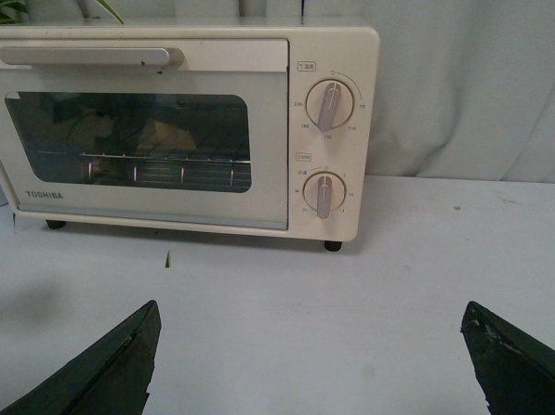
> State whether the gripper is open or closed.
The gripper is open.
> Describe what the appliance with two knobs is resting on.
The appliance is resting on a white surface.
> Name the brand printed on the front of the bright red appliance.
The appliance is cream-white, not red; it says Toshiba.
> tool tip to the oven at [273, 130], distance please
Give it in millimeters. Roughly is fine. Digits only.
222
